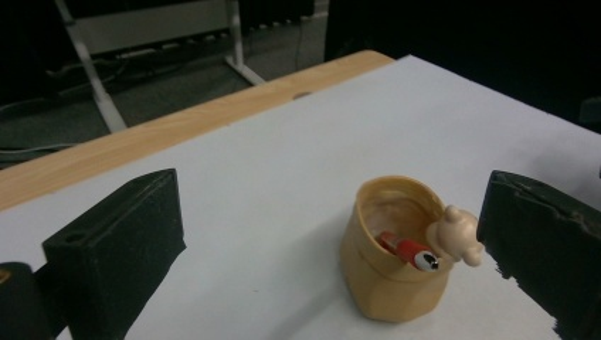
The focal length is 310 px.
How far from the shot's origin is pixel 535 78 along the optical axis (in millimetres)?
764

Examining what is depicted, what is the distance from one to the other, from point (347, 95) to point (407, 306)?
0.338 meters

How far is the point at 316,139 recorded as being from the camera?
1.284 ft

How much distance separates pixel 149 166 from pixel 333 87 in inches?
11.73

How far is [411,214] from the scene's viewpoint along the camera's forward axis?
0.243 metres

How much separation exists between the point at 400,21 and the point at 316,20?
1815 mm

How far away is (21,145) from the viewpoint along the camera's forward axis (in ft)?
4.316

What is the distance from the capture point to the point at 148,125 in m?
0.430

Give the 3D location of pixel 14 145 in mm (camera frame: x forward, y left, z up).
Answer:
(1313, 1228, 108)

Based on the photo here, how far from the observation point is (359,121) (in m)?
0.426

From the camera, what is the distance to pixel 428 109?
1.502 ft

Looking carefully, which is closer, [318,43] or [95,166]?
[95,166]

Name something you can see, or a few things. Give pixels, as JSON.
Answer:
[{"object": "rolled-down paper bag", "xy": [393, 250]}]

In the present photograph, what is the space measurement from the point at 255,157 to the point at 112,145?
0.195 meters

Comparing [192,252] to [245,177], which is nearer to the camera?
[192,252]

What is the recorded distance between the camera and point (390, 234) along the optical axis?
24.8 cm

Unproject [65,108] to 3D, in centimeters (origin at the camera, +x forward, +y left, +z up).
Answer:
(152.9, 117.6, 31.1)
